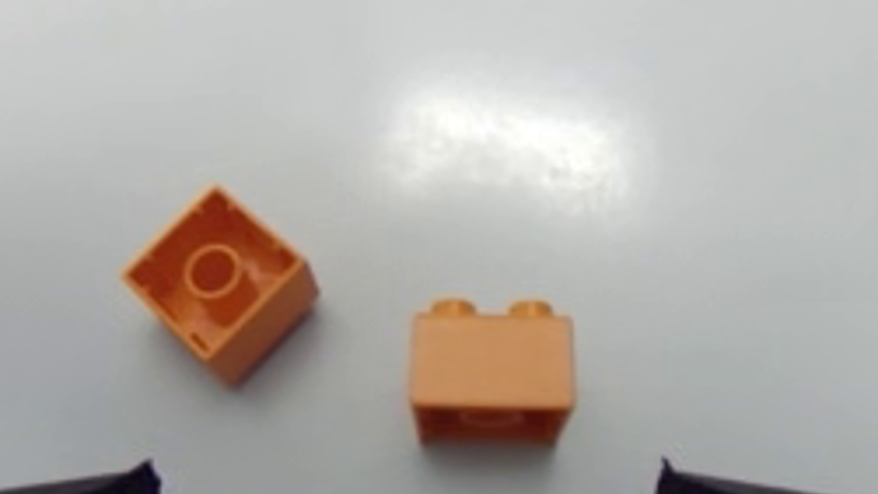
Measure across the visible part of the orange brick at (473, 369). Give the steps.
True span ≈ 3.1 cm
Endpoints: (410, 368), (570, 373)
Span in pixels = sqrt((570 - 410)^2 + (373 - 368)^2) = 160 px
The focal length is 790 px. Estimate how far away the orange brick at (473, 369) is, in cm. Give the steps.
Depth = focal length * true span / span in pixels = 790 * 3.1 / 160 = 15.3 cm
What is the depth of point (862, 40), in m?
0.218
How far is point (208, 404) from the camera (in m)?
0.185
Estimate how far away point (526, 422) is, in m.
0.167
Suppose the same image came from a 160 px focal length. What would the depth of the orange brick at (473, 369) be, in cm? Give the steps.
Depth = focal length * true span / span in pixels = 160 * 3.1 / 160 = 3.1 cm
